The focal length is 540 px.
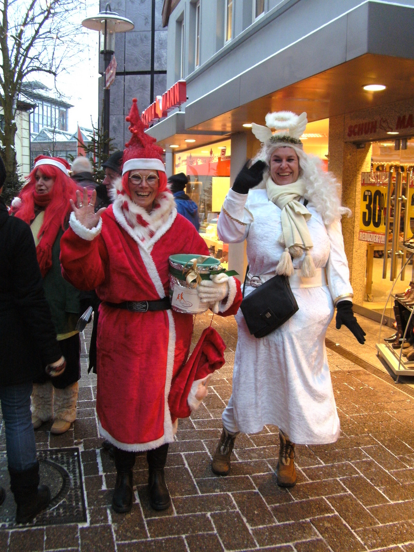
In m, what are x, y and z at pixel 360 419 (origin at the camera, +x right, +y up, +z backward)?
(1.22, -1.14, -4.32)

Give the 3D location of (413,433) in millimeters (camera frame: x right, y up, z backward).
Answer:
(1547, -1183, -4070)

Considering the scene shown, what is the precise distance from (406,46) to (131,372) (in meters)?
3.33

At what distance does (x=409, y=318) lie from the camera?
5.28 m

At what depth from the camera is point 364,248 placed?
786cm

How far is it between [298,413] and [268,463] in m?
0.66

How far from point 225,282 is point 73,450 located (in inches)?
68.9

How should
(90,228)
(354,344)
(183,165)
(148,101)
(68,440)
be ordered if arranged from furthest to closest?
(148,101)
(183,165)
(354,344)
(68,440)
(90,228)

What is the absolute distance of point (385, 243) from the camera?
692 centimetres

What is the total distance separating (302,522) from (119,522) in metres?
0.99

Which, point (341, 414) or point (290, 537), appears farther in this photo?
point (341, 414)

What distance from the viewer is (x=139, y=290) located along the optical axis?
2902 mm

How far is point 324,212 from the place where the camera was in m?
3.29

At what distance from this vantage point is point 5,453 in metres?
3.62

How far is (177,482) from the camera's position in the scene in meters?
3.34

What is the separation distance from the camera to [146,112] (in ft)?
52.4

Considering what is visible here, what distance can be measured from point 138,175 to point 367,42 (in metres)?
2.33

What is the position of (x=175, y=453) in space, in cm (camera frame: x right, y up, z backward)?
(-22, -121, -372)

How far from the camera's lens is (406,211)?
264 inches

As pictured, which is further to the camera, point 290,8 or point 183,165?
point 183,165

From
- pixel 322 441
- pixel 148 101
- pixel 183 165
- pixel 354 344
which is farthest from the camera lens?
pixel 148 101

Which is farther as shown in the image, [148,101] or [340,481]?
[148,101]

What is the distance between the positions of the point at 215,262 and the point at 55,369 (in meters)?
1.01
